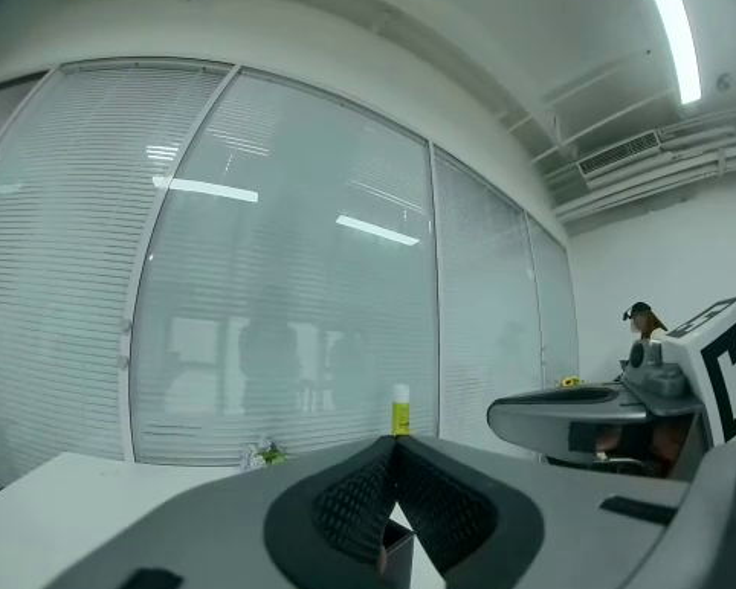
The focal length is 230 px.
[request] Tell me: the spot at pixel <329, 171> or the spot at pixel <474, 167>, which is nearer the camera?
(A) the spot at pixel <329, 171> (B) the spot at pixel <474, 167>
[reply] A
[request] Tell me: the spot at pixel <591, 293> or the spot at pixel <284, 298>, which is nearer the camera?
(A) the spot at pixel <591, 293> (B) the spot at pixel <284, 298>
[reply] B
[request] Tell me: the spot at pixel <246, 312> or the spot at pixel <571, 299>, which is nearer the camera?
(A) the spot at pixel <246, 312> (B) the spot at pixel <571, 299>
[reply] A
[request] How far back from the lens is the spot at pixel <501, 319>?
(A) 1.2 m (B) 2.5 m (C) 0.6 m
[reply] A
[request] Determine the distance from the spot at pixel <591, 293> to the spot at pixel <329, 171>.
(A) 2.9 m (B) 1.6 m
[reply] A
